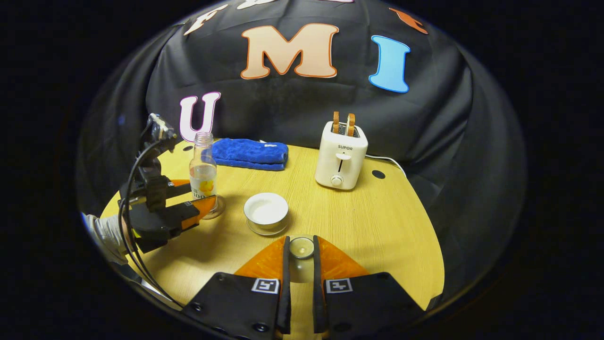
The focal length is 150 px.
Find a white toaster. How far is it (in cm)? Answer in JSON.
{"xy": [342, 149], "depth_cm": 36.6}
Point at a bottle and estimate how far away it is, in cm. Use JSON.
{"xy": [202, 164], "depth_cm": 23.2}
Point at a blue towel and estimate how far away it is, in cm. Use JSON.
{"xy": [236, 152], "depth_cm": 54.2}
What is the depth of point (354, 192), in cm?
43.6
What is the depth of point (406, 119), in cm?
46.1
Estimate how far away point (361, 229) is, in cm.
31.4
